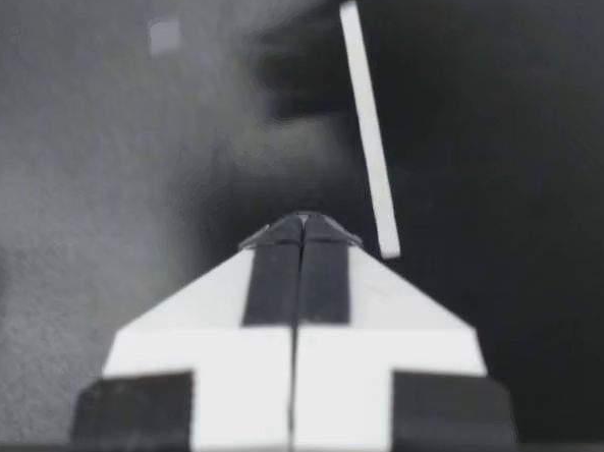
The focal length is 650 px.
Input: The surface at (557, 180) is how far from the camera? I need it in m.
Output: 0.299 m
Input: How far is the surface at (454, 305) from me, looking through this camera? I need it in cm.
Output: 28.7 cm
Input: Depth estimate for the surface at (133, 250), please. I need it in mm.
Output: 329 mm
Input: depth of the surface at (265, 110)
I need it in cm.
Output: 34.5 cm
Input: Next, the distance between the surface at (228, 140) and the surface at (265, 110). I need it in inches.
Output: 1.0 in
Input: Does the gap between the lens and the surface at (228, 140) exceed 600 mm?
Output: no
